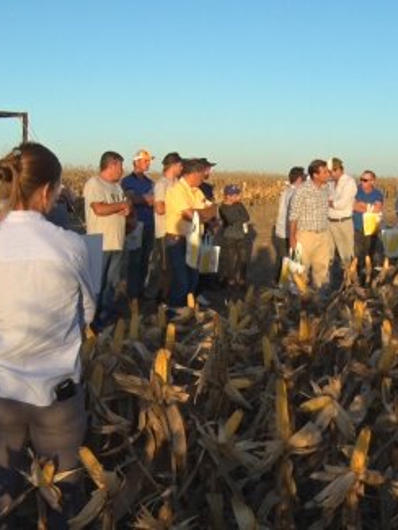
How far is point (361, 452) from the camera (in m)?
2.701
